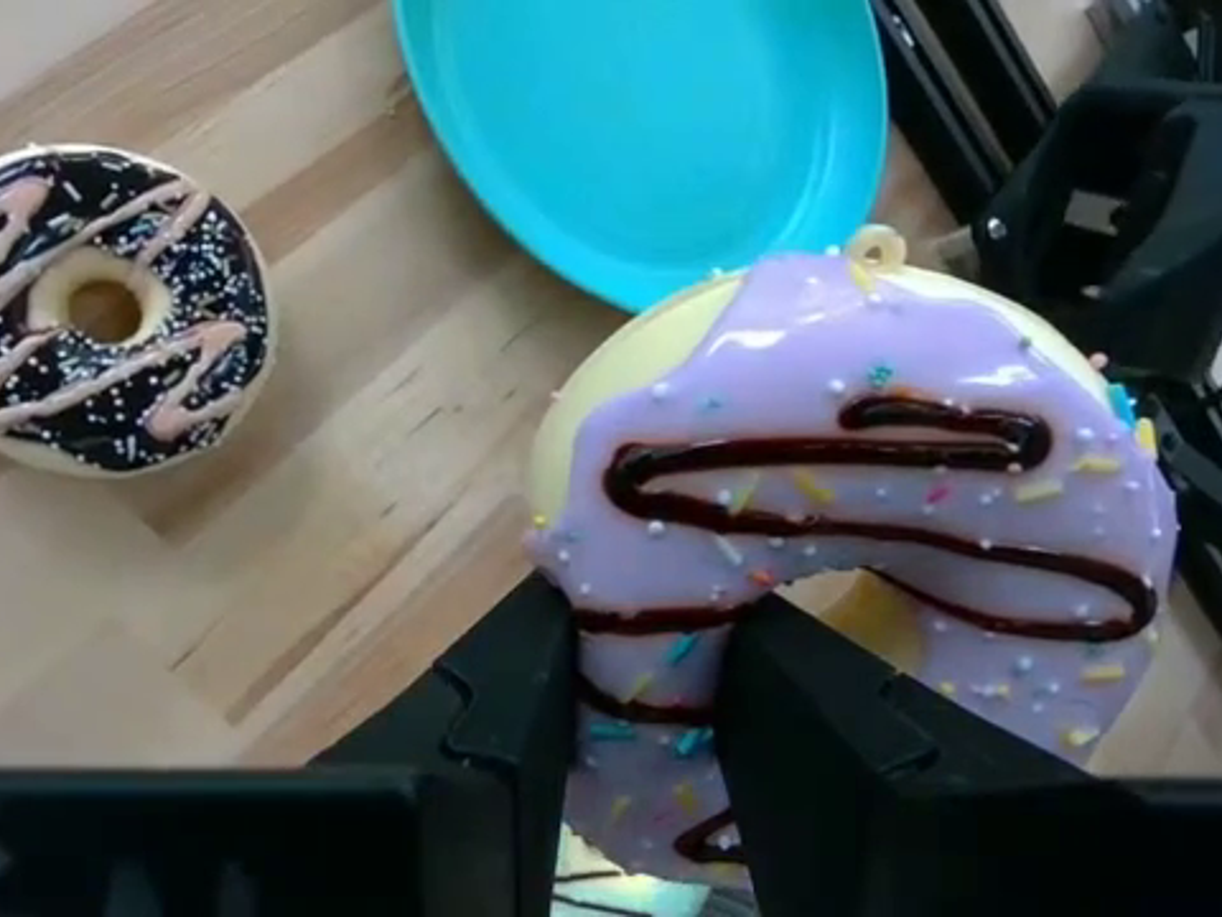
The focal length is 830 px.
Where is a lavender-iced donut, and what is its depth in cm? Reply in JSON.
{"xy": [838, 419], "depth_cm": 8.1}
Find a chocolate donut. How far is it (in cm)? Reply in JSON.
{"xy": [75, 217], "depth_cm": 19.3}
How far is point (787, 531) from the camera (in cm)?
8.6
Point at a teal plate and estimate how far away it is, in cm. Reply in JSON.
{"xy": [663, 126], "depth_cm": 29.9}
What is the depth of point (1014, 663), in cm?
9.4
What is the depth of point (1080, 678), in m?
0.095
